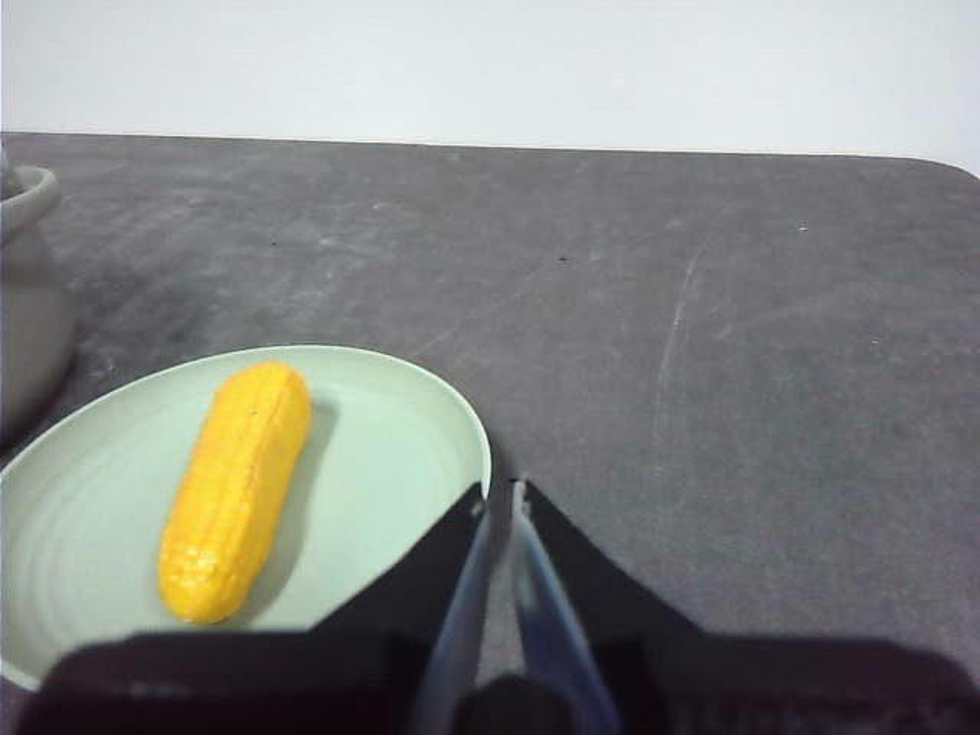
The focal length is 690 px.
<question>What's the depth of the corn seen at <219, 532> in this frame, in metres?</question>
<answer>0.244 metres</answer>
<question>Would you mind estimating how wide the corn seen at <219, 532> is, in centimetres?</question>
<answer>3.7 centimetres</answer>
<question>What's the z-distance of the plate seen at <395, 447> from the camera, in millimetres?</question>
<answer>326 millimetres</answer>
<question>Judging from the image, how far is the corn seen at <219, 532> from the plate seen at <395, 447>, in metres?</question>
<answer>0.098 metres</answer>
